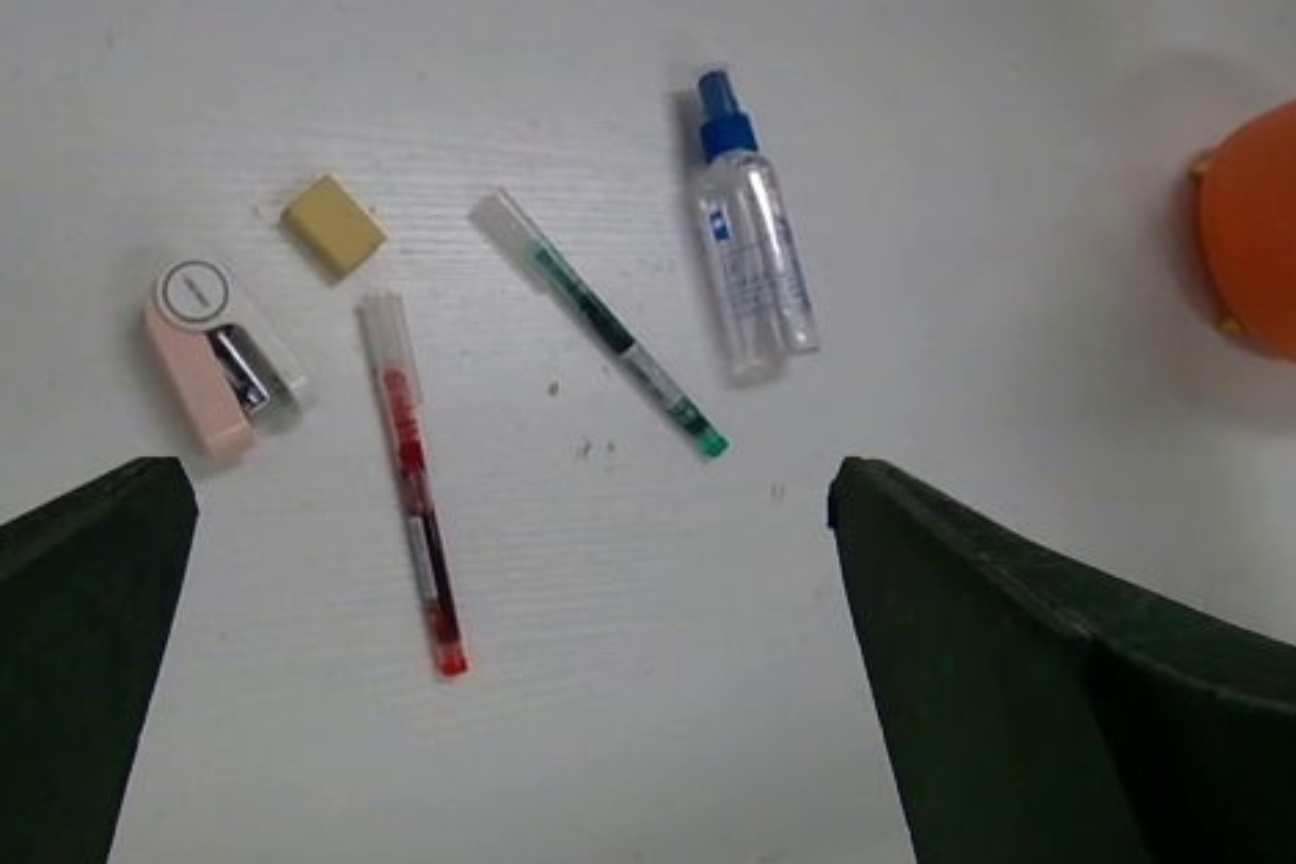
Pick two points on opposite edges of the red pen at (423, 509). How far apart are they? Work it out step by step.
Physical size ≈ 14.2 cm
Edge pixels: (377, 292), (459, 674)
Size in the image = √((459 − 377)² + (674 − 292)²) = 391 px
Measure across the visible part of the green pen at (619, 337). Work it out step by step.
Physical size ≈ 13.9 cm
Edge pixels: (484, 202), (727, 445)
Size in the image = √((727 − 484)² + (445 − 202)²) = 344 px
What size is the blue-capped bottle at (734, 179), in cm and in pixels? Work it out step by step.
Physical size ≈ 12.9 cm
Edge pixels: (710, 72), (778, 367)
Size in the image = √((778 − 710)² + (367 − 72)²) = 303 px
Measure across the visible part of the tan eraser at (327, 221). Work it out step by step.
Physical size ≈ 3.4 cm
Edge pixels: (301, 193), (365, 261)
Size in the image = √((365 − 301)² + (261 − 193)²) = 93 px
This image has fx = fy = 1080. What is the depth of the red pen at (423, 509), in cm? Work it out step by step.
Depth = focal length × physical size / size in the image = 1080 × 14.2 / 391 = 39.2 cm
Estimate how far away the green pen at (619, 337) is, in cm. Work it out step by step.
Depth = focal length × physical size / size in the image = 1080 × 13.9 / 344 = 43.6 cm
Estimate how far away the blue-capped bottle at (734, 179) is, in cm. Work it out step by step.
Depth = focal length × physical size / size in the image = 1080 × 12.9 / 303 = 46.0 cm
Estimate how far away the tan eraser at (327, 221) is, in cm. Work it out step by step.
Depth = focal length × physical size / size in the image = 1080 × 3.4 / 93 = 39.5 cm
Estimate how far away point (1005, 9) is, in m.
0.567
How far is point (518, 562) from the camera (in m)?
0.404
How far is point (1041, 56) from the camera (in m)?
0.570
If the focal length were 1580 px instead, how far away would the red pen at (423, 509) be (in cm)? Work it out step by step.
Depth = focal length × physical size / size in the image = 1580 × 14.2 / 391 = 57.4 cm
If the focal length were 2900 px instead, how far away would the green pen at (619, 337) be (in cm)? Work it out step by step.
Depth = focal length × physical size / size in the image = 2900 × 13.9 / 344 = 117.2 cm
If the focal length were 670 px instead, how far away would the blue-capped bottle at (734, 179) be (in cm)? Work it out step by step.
Depth = focal length × physical size / size in the image = 670 × 12.9 / 303 = 28.5 cm
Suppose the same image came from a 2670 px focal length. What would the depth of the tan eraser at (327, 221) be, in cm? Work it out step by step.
Depth = focal length × physical size / size in the image = 2670 × 3.4 / 93 = 97.6 cm
